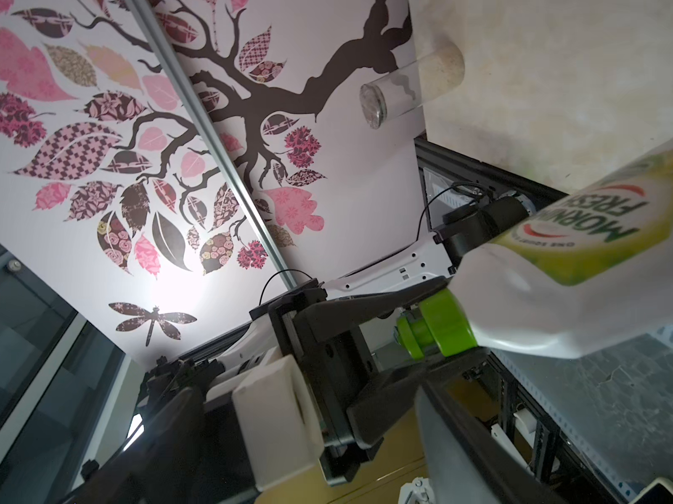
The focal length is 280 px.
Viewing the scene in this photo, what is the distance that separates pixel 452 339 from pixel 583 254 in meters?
0.064

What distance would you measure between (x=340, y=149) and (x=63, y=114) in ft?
1.781

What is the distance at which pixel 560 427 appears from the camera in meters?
0.650

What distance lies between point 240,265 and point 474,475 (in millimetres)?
712

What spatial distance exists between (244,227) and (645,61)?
650 millimetres

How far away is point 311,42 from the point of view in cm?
54.4

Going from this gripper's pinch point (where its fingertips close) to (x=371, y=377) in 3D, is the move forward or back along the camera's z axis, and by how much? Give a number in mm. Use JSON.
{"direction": "forward", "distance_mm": 98}

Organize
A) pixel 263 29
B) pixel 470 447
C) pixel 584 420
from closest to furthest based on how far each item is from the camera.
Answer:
1. pixel 470 447
2. pixel 263 29
3. pixel 584 420

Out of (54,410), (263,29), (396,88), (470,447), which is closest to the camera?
(470,447)

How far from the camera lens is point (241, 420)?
0.307ft

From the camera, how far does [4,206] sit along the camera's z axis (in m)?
0.490

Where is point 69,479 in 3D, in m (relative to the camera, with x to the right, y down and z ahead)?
(-1.672, 1.327, 1.654)

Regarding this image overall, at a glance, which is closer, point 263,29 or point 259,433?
point 259,433

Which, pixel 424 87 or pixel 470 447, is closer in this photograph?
pixel 470 447

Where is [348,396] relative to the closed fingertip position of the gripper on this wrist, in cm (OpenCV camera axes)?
(1.5, 3.2, 7.5)

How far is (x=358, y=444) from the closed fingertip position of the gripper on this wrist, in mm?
76

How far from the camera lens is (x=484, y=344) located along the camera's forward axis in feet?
0.497

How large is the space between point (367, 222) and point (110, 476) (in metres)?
0.751

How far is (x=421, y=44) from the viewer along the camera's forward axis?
0.534m

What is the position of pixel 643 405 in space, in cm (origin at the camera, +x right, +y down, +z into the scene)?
(41.3, 19.4, 43.4)

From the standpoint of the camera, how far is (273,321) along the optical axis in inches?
7.00

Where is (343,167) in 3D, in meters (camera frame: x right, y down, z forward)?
(0.013, -0.194, 0.689)

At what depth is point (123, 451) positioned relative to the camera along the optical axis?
6.5 centimetres

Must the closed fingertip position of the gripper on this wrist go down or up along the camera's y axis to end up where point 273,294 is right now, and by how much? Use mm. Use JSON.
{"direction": "down", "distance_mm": 64}

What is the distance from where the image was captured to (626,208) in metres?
0.126

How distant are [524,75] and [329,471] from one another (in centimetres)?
45.8

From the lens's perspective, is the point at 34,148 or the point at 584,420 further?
the point at 584,420
